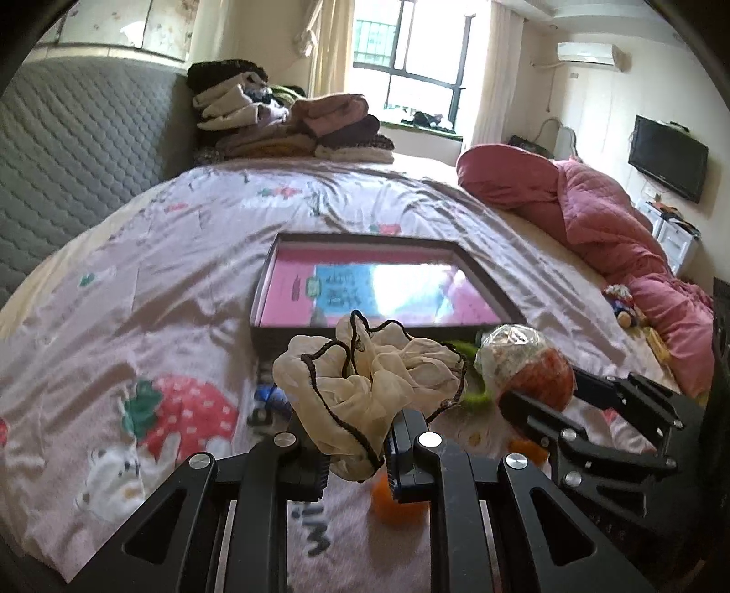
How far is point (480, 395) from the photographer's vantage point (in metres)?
0.21

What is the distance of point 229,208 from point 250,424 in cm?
50.3

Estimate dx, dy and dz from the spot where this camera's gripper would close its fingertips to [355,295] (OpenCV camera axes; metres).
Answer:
(-0.006, -0.056, 0.214)

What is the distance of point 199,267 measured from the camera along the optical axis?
34.8 centimetres

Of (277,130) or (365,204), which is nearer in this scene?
(365,204)

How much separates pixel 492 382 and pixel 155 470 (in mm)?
247

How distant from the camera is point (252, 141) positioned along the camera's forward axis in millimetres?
1079

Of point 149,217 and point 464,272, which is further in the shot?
point 149,217

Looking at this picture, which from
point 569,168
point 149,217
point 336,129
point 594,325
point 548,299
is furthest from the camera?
point 336,129

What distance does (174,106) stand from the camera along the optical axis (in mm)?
778

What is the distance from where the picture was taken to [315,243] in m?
0.43

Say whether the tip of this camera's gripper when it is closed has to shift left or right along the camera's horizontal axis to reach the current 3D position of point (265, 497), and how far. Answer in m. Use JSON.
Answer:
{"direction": "left", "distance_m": 0.022}

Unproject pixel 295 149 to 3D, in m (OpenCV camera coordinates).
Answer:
(-0.304, -0.768, 1.138)

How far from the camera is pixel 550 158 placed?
2.31 meters

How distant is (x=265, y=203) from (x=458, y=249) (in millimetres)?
418

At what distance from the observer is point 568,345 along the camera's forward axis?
31.0 cm

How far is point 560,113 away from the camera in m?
1.97

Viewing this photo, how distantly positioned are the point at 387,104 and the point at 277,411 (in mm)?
3690

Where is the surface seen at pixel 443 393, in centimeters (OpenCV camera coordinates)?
(3.3, 3.2, 10.6)

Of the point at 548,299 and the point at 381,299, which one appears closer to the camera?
the point at 381,299

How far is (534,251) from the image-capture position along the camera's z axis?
59.1cm

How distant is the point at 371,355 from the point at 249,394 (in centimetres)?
14.8

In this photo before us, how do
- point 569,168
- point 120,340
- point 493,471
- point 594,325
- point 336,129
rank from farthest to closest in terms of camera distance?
1. point 336,129
2. point 569,168
3. point 594,325
4. point 120,340
5. point 493,471

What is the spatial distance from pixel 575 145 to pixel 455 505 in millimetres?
3323

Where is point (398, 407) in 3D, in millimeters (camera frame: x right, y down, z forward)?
(13, 33, 95)

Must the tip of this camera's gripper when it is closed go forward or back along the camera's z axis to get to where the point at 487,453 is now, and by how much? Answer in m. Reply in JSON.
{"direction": "forward", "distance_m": 0.065}

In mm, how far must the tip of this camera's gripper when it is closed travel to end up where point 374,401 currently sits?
38
